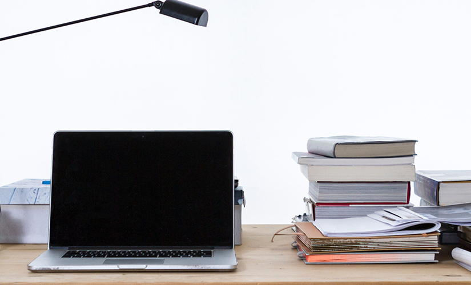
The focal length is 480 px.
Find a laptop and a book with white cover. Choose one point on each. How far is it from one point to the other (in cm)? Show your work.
Laptop: at (141, 202), depth ≈ 93.0 cm
Book with white cover: at (373, 227), depth ≈ 88.7 cm
Offset across the image ≈ 43.6 cm
Depth offset = 93.0 - 88.7 = 4.3 cm
Distance = √(offset across the image² + depth offset²) = √(43.6² + 4.3²) = 43.8 cm
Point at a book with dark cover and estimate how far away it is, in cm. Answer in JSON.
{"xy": [361, 146], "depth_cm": 98.0}
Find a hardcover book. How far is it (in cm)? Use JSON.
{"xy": [348, 162], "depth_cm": 97.5}
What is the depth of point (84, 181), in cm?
93.3
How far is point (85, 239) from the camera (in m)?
0.913
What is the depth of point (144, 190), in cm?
93.4
